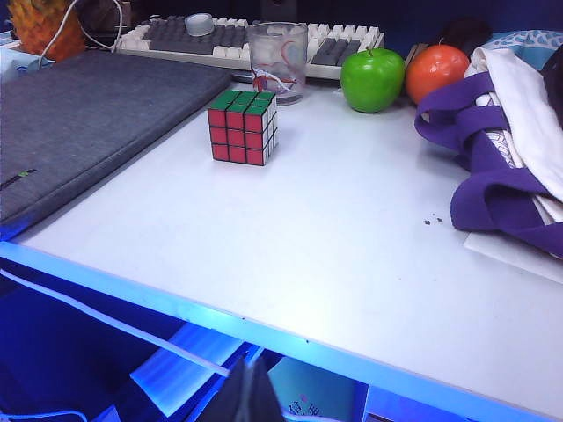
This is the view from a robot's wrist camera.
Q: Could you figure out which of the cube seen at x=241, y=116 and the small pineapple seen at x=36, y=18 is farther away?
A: the small pineapple
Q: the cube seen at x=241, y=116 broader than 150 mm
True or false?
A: false
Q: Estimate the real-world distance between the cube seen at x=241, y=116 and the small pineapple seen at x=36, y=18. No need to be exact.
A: approx. 0.46 m
